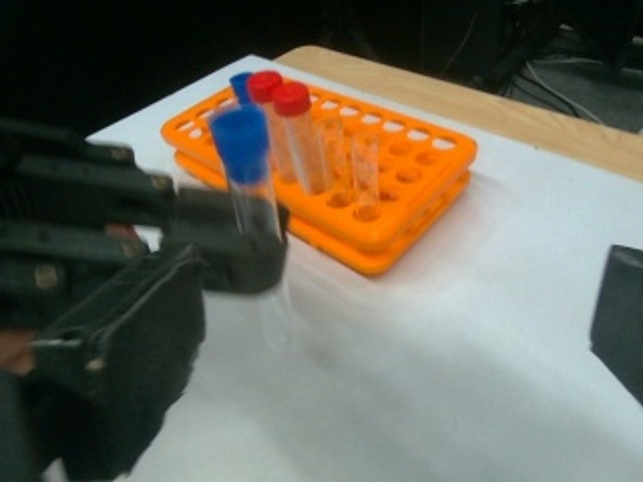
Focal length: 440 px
What depth would a depth sensor at the camera report for point x=97, y=348?
(a) 6 cm
(b) 3 cm
(c) 1 cm
(d) 11 cm
a
What depth would a depth sensor at the camera report for point x=3, y=239?
(a) 26 cm
(b) 6 cm
(c) 53 cm
(d) 12 cm
d
What depth would a depth sensor at the camera report for point x=619, y=191?
(a) 16 cm
(b) 31 cm
b
What depth would a depth sensor at the camera report for point x=49, y=129?
(a) 54 cm
(b) 17 cm
(c) 99 cm
(d) 30 cm
b
What depth would a depth sensor at the camera report for point x=372, y=209?
(a) 210 cm
(b) 105 cm
(c) 26 cm
(d) 53 cm
c
